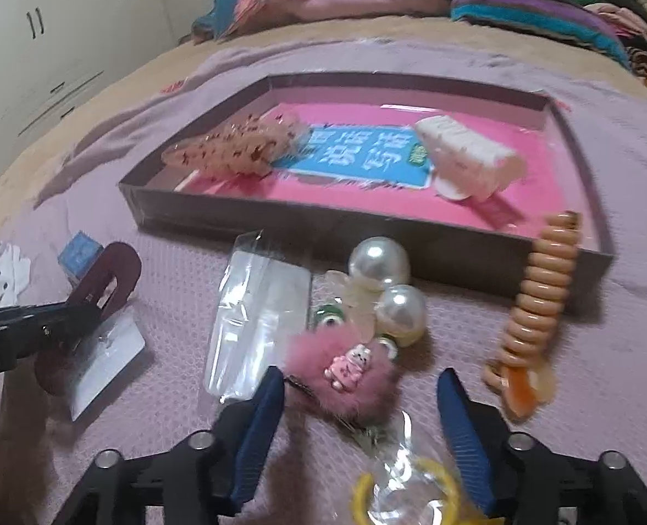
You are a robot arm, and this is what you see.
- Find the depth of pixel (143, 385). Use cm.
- About 14.3 centimetres
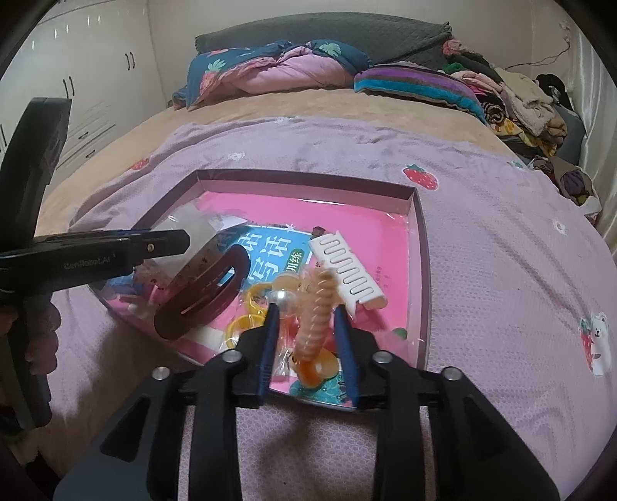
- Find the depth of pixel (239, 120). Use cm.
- About 63.5 centimetres
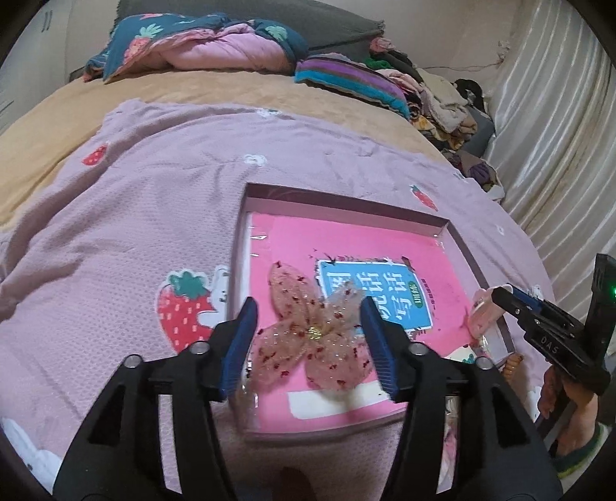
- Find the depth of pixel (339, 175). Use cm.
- About 35.7 centimetres
